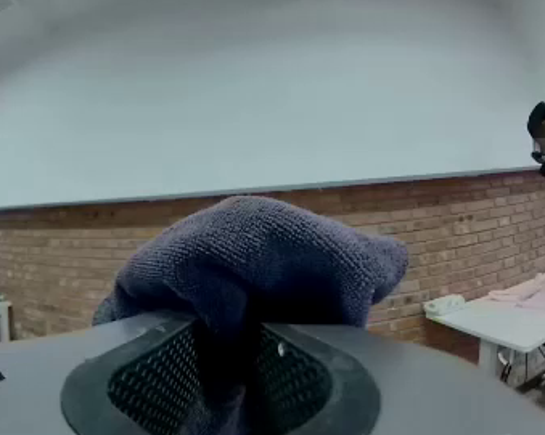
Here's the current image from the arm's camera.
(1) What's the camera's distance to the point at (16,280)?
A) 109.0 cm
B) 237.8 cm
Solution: A
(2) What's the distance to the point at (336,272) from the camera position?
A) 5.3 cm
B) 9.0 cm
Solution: B
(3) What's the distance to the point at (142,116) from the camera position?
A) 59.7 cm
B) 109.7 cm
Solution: B
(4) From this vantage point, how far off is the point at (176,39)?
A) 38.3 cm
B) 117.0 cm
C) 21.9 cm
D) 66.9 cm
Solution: B
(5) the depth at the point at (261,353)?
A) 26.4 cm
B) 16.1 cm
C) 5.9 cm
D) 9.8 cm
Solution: D
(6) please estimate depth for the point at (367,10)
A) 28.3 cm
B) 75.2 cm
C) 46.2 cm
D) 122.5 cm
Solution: D
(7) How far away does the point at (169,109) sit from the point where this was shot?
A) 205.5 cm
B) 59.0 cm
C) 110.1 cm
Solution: C
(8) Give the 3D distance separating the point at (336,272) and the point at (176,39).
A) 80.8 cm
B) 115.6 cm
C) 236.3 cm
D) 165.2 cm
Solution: D
